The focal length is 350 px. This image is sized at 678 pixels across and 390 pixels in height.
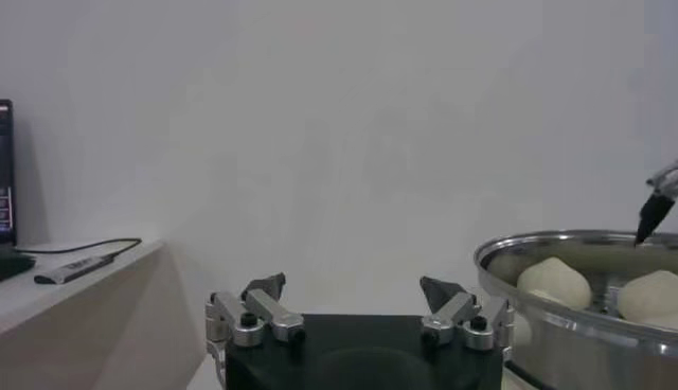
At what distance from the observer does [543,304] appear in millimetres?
258

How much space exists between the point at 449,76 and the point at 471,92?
0.159 ft

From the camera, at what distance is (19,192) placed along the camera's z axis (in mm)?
628

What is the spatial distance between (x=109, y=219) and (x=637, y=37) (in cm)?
99.3

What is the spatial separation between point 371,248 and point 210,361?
0.34 m

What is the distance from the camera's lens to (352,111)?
24.24 inches

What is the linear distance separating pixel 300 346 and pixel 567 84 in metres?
0.68

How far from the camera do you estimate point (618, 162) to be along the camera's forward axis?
0.63m

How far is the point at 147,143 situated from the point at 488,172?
617mm

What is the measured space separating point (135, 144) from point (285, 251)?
33.1 cm

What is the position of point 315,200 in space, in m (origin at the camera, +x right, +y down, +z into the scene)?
(-0.046, 0.008, 0.636)

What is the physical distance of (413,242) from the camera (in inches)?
25.48

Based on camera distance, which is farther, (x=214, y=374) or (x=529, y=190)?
(x=529, y=190)

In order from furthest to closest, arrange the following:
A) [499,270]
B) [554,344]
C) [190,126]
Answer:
[190,126] → [499,270] → [554,344]

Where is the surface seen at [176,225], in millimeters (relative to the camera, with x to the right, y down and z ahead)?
(-303, 53, 640)

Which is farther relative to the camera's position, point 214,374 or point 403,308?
point 403,308

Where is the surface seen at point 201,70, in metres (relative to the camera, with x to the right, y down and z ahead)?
(-0.242, -0.220, 0.605)

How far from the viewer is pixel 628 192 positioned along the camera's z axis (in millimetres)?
632

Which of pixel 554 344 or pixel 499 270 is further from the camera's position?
pixel 499 270

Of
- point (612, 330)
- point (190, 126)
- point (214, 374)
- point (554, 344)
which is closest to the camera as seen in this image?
point (612, 330)

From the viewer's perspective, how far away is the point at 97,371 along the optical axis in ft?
2.21

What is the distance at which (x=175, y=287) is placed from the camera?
0.66m

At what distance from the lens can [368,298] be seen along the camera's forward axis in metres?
0.66
